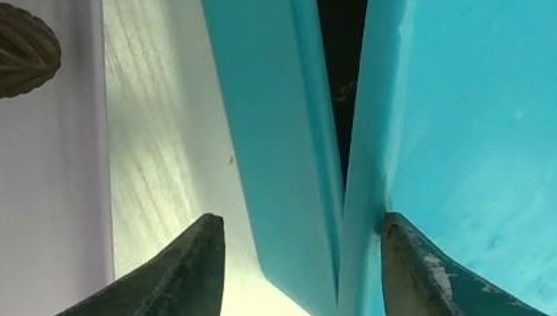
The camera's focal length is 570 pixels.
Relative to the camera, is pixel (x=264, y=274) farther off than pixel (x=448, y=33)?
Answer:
yes
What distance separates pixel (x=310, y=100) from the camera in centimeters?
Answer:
Roughly 14 cm from the viewpoint.
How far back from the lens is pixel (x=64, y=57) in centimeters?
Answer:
Maybe 16 cm.
